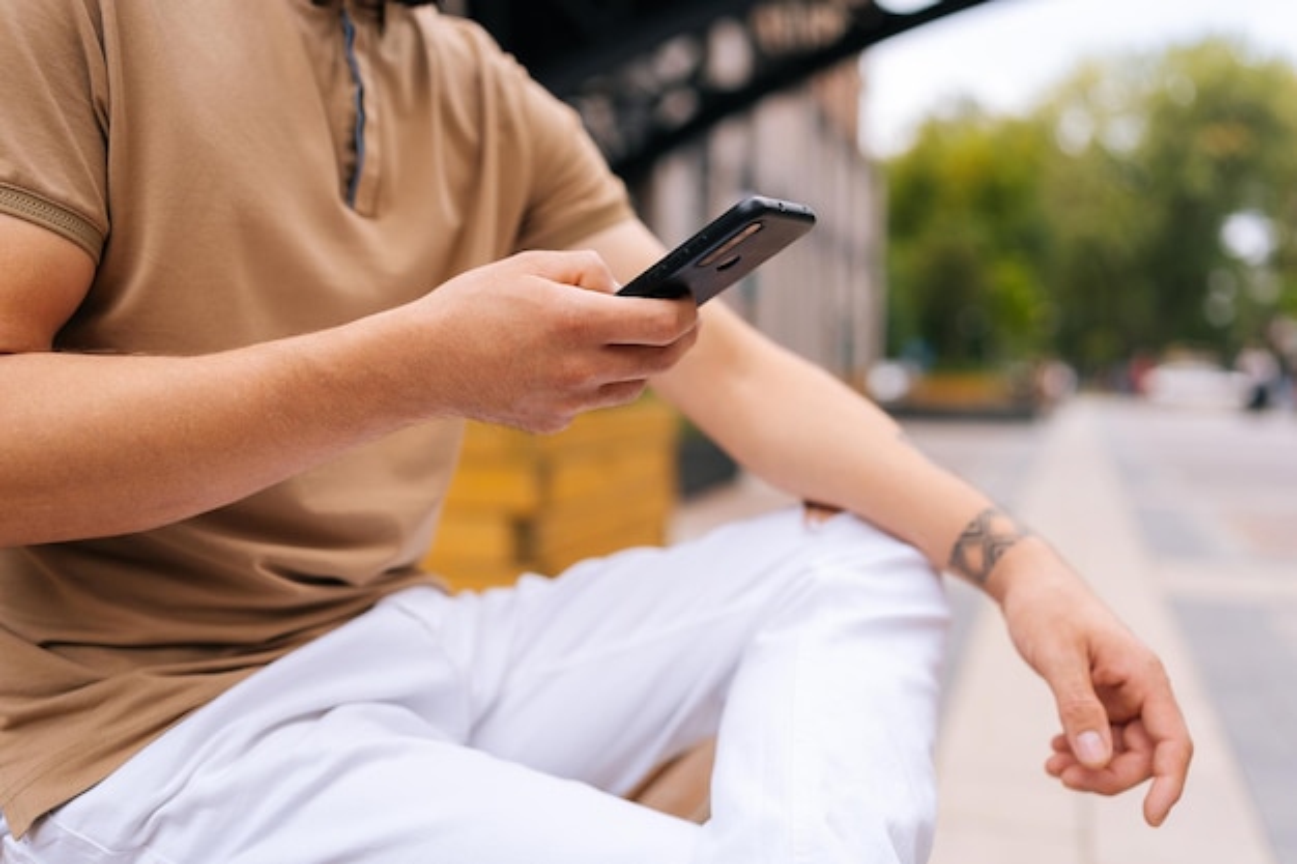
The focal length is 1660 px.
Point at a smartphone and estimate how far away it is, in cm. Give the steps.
Position in the image: (724, 249)
Edges: (618, 293), (809, 208)
Size in the image = √((809 − 618)² + (293 − 208)²) = 209 px
True size ≈ 11.0 cm
Distance from the camera = focal length × true size / size in the image = 1660 × 11.0 / 209 = 87.4 cm
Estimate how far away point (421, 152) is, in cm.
107.5
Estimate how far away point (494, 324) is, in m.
0.875
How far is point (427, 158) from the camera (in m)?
1.074
